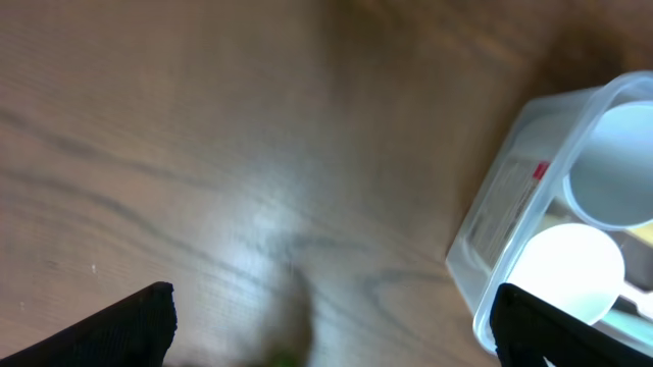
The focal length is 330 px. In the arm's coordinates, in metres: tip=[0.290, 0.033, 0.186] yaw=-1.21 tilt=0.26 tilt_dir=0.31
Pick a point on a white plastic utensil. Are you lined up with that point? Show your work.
White plastic utensil: at (634, 295)
Going straight down, the gripper lands at: (325, 179)
Error right in the picture ≈ 0.285 m
Error up in the picture ≈ -0.105 m
Picture right, in the arm's axes = (cos(yaw), sin(yaw)) = (cos(-1.21), sin(-1.21)) = (0.353, -0.936)
Picture up, in the arm's axes = (-sin(yaw), cos(yaw)) = (0.936, 0.353)
Move = error right · picture right + error up · picture up = 0.285 · (0.353, -0.936) + (-0.105) · (0.936, 0.353) = (0.002, -0.304) m
Target = tip + move = (0.290, 0.033) + (0.002, -0.304) = (0.292, -0.271) m
Distance to move = √(0.002² + (-0.304)²) = 0.304 m
Lined up (within 0.02 m)? 0.304 ≥ 0.02, so no
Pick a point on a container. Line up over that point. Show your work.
Container: at (522, 194)
Going straight down, the gripper lands at: (325, 179)
Error right in the picture ≈ 0.127 m
Error up in the picture ≈ 0.005 m (measured parallel to the ground, though from here the point appears below the landing spot)
Picture right, in the arm's axes = (cos(yaw), sin(yaw)) = (cos(-1.21), sin(-1.21)) = (0.353, -0.936)
Picture up, in the arm's axes = (-sin(yaw), cos(yaw)) = (0.936, 0.353)
Move = error right · picture right + error up · picture up = 0.127 · (0.353, -0.936) + 0.005 · (0.936, 0.353) = (0.050, -0.117) m
Target = tip + move = (0.290, 0.033) + (0.050, -0.117) = (0.340, -0.084) m
Distance to move = √(0.050² + (-0.117)²) = 0.127 m
Lined up already (within 0.02 m)? 0.127 ≥ 0.02, so no
